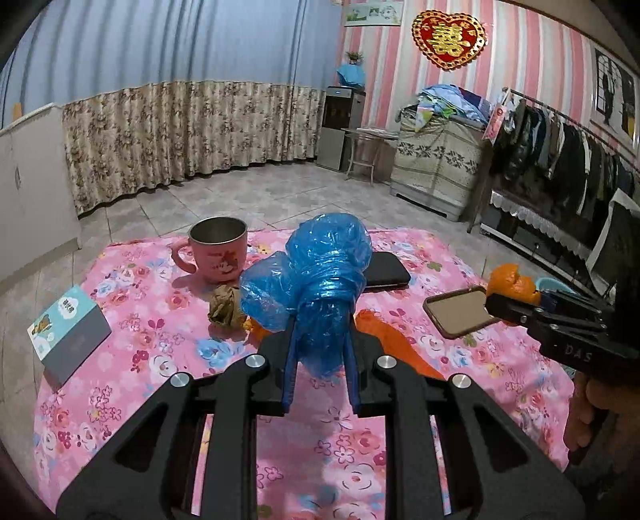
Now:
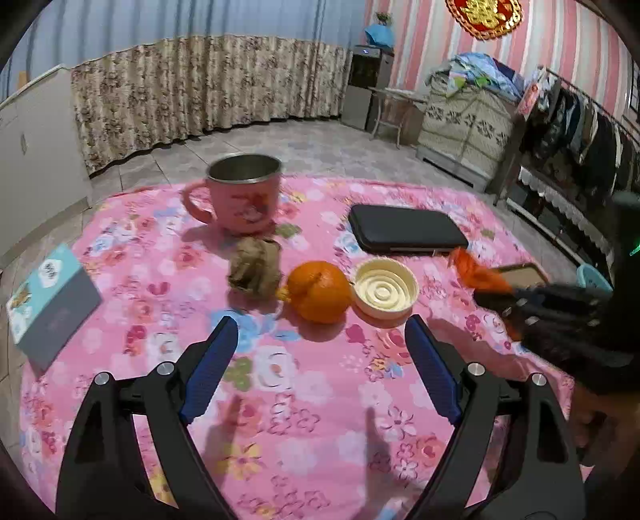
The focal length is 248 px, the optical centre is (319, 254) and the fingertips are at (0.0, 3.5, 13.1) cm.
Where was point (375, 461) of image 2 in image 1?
[318, 446]
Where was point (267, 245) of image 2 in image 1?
[235, 291]
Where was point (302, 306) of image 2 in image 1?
[261, 334]
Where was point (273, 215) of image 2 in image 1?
[242, 265]
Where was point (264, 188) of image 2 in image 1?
[233, 247]
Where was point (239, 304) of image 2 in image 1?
[217, 334]
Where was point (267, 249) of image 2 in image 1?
[235, 294]
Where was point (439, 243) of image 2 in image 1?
[382, 280]
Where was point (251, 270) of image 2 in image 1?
[225, 309]
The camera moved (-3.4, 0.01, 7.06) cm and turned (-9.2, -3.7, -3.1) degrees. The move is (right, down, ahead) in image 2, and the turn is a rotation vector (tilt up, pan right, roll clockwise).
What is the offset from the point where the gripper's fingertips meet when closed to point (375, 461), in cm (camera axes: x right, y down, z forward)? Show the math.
Match in image 1: (318, 446)
Lens distortion: too large to triangulate
Estimated depth ≈ 11.5 cm
Right of the camera ≈ 3.6 cm
Down from the camera ≈ 13.3 cm
Offset = (right, down, depth) − fingertips = (3.6, 13.3, 11.5) − (0.0, 3.5, 13.1) = (3.6, 9.8, -1.6) cm
Would the fingertips close on that exact spot? no
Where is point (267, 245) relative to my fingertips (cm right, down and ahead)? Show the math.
Match in image 1: (235, 291)
Lens distortion: too large to triangulate
Estimated depth ≈ 19.5 cm
Right of the camera = (x − centre x) × depth / focal length = (267 − 319) × 19.5 / 248 = -4.1 cm
Down from the camera = (y − centre y) × depth / focal length = (245 − 254) × 19.5 / 248 = -0.7 cm
Offset = (right, down, depth) − fingertips = (-4.1, -0.7, 19.5) − (0.0, 3.5, 13.1) = (-4.1, -4.2, 6.4) cm
Would the fingertips close on that exact spot? no
